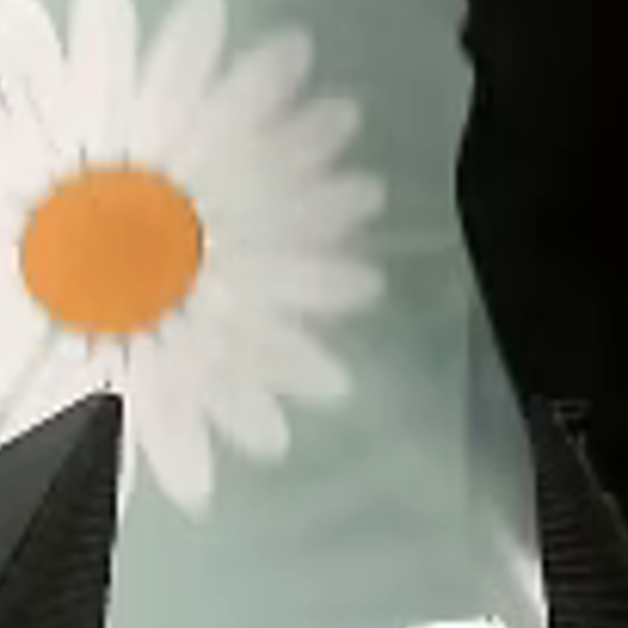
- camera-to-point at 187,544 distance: 327 mm
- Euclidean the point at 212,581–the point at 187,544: 11 mm
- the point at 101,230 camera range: 304 mm
